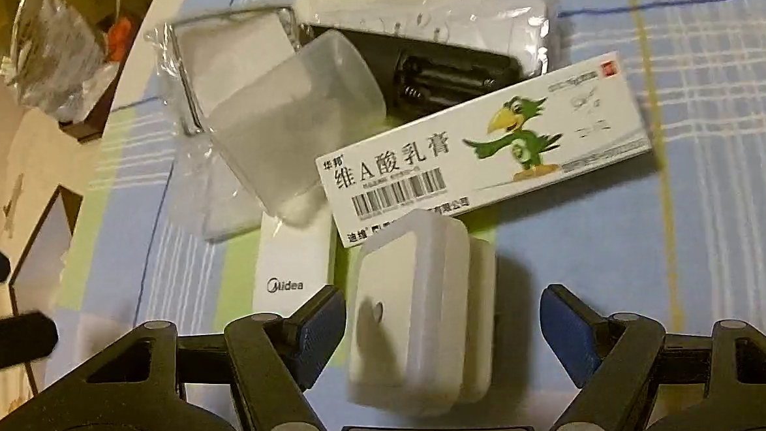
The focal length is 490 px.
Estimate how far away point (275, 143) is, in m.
0.21
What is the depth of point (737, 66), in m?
0.18
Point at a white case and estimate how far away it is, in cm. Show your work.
Position in the image: (415, 313)
Edge pixels: (416, 415), (424, 210)
Apparent size = √((424 - 416)² + (415 - 210)²) = 205 px
Physical size ≈ 6.2 cm
Distance = focal length × physical size / apparent size = 490 × 6.2 / 205 = 14.8 cm
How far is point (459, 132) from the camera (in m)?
0.18
